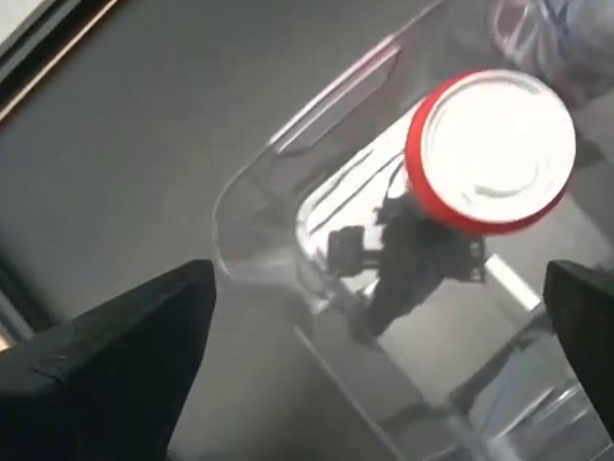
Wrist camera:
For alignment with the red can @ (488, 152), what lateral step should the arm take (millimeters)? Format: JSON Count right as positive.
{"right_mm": 41}

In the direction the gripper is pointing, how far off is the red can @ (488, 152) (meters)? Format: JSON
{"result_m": 0.071}

